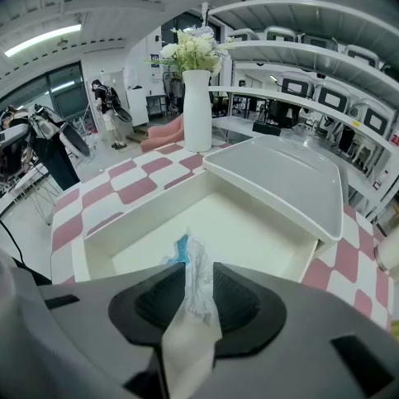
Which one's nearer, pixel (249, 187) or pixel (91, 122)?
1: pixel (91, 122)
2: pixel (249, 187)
2
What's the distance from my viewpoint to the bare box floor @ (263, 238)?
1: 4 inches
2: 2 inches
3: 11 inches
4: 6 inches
4
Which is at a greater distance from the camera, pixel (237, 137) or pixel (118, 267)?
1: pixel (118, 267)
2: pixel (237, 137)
2
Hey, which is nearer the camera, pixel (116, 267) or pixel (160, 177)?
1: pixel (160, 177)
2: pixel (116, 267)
2
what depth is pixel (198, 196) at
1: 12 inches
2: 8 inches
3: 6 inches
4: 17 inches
2
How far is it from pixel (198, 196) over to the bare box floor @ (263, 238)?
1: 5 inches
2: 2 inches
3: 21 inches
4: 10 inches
1
